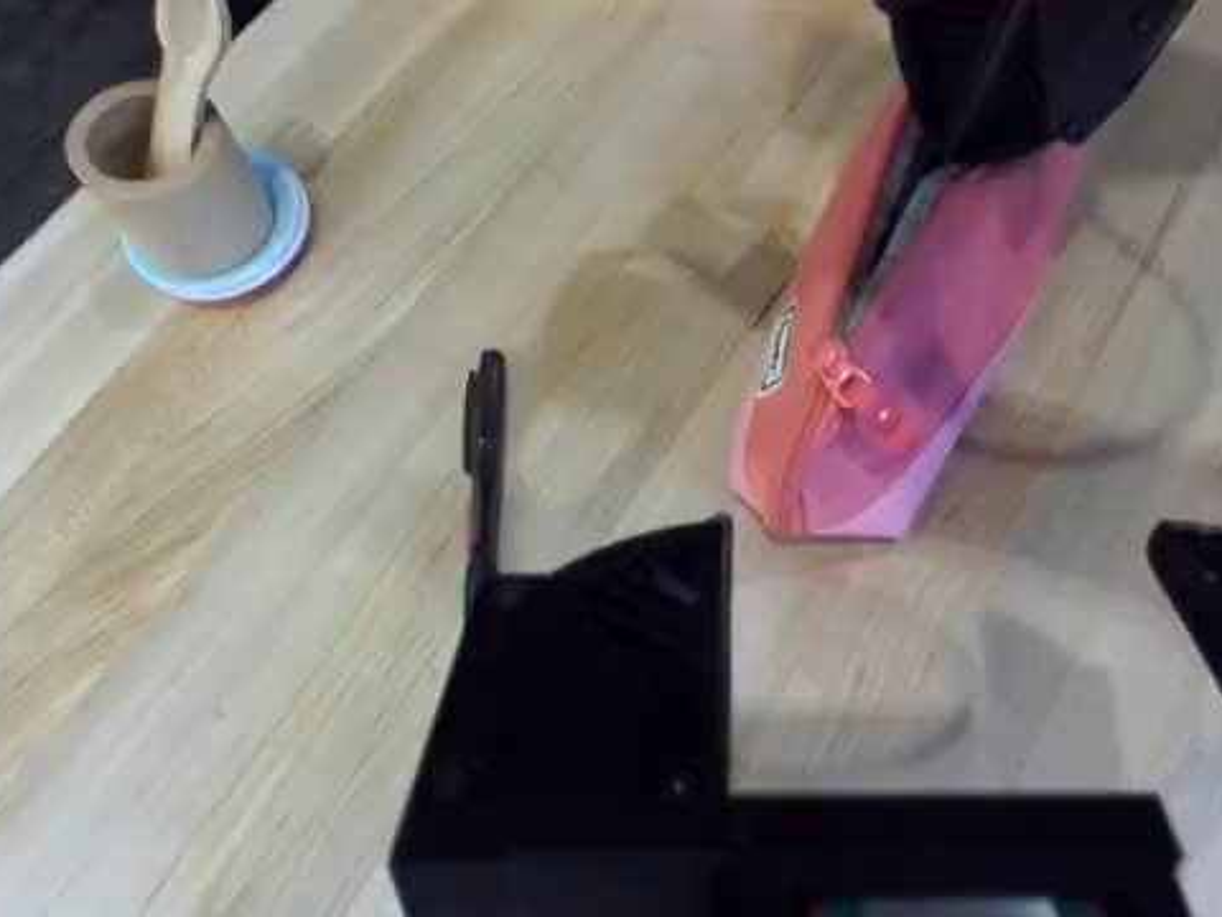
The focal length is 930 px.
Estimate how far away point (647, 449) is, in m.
0.391
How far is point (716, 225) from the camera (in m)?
0.429
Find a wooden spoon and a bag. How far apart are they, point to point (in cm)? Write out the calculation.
Wooden spoon: at (199, 54), depth ≈ 35.2 cm
Bag: at (902, 304), depth ≈ 31.4 cm
Gap across the image ≈ 27.9 cm
Depth gap = 35.2 - 31.4 = 3.8 cm
Distance = √(gap across the image² + depth gap²) = √(27.9² + 3.8²) = 28.2 cm
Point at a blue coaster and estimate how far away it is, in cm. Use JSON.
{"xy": [217, 289], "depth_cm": 40.6}
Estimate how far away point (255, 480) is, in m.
0.389
